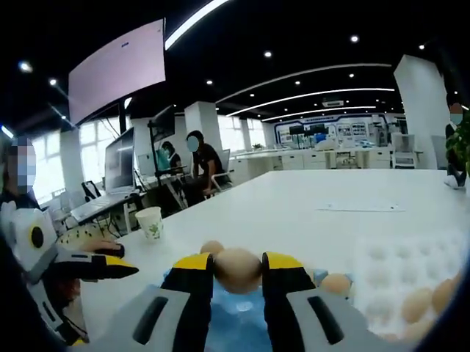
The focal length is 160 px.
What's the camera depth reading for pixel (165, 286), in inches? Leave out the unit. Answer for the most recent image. 2.2
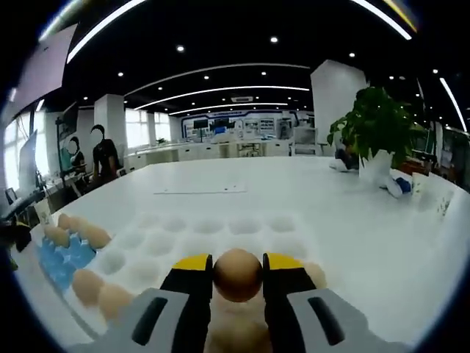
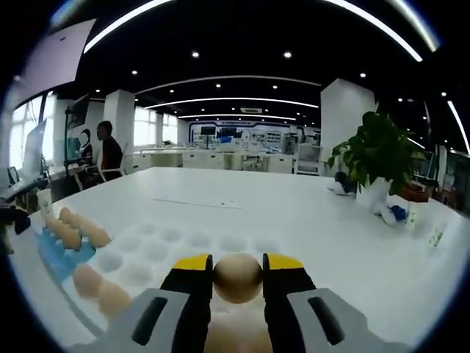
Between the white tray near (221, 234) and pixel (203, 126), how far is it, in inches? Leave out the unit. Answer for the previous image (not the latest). 221.7
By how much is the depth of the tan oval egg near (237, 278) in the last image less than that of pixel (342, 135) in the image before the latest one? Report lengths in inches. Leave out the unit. 15.3
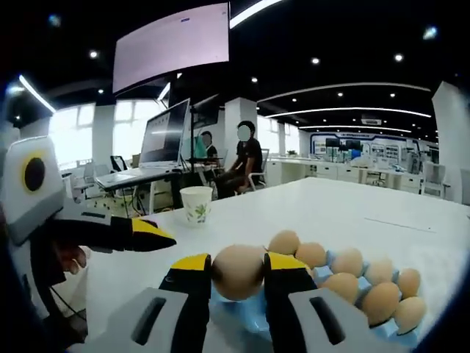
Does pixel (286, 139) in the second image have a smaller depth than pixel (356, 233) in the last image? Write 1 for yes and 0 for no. 0
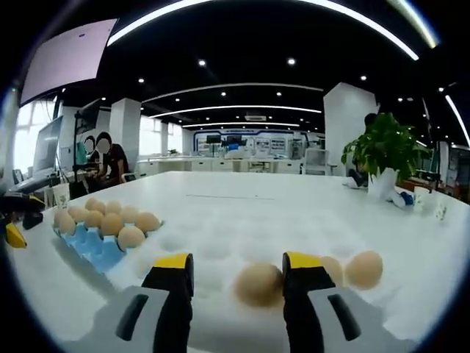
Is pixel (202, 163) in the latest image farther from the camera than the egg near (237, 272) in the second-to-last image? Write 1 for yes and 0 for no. 1
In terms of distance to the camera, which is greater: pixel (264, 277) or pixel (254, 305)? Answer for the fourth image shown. pixel (254, 305)
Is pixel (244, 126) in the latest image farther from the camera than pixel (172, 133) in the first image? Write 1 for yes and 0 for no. 1
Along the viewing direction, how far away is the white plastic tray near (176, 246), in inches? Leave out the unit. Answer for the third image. 8.3
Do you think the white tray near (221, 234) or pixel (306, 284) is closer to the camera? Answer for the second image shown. pixel (306, 284)
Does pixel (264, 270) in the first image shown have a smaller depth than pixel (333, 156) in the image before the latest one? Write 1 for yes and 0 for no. 1
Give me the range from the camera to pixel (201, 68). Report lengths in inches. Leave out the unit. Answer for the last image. 108.6
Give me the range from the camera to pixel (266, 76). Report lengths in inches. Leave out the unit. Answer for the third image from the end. 126.3
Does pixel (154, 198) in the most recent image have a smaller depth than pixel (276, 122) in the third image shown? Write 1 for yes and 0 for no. 1
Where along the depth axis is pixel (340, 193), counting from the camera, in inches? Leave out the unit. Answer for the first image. 18.1
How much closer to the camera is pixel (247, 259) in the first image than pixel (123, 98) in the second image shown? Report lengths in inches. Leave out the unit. 121.7
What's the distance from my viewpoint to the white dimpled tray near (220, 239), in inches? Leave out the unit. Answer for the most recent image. 7.9
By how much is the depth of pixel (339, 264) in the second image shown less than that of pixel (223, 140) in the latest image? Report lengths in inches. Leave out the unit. 209.5
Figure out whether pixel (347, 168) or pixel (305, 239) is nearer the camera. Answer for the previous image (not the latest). pixel (305, 239)
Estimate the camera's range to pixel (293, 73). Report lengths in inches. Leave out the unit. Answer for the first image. 118.8
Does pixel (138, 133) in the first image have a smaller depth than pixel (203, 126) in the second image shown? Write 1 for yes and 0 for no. 1
